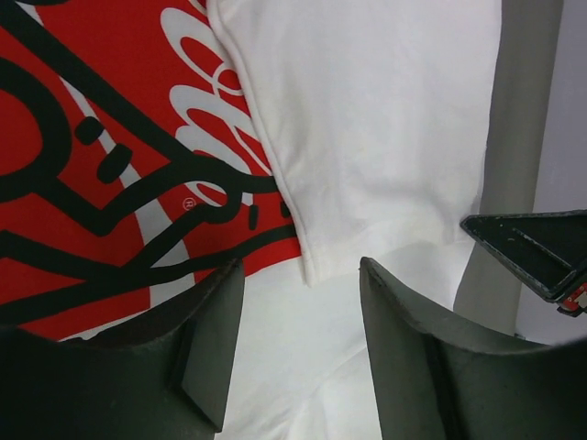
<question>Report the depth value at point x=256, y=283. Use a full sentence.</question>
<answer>From where the picture was taken, point x=256, y=283 is about 172 mm away.</answer>
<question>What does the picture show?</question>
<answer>A close-up of white fabric lying partly over a red, black and white printed design, with black gripper fingers at the bottom and another dark pointed object at the right.</answer>
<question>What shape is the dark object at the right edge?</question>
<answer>It is wedge-shaped, narrowing to a blunt tip on its left.</answer>
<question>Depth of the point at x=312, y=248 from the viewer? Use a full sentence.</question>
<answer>The camera depth at the point at x=312, y=248 is 193 mm.</answer>
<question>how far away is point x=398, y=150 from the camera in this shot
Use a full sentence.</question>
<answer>From where the picture was taken, point x=398, y=150 is about 228 mm away.</answer>
